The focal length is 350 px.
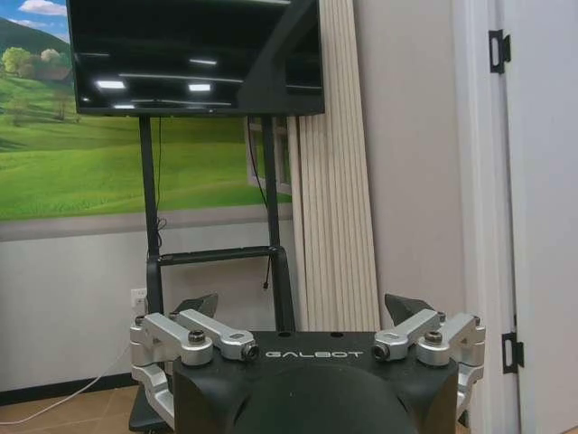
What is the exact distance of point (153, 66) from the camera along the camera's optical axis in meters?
1.349

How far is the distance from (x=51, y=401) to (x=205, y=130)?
4.461ft

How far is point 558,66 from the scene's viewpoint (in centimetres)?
110.5

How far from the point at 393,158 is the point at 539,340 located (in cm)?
82.2

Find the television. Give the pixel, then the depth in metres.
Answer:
(195,55), 1.386 metres

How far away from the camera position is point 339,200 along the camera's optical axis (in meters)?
1.631

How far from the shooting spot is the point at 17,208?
149.8cm

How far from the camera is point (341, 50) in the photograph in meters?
1.621

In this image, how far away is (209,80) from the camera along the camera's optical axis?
140.4cm

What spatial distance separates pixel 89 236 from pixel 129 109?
605mm

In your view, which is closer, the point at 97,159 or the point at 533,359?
the point at 533,359

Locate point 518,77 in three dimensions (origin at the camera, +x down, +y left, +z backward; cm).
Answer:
(-43.8, -71.4, -107.2)

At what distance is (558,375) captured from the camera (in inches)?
44.48

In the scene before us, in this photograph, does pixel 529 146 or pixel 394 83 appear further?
pixel 394 83

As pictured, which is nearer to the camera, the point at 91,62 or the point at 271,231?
the point at 91,62

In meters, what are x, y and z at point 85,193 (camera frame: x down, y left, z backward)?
(-0.121, 0.881, -1.548)

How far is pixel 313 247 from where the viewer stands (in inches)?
63.41

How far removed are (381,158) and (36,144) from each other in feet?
4.924
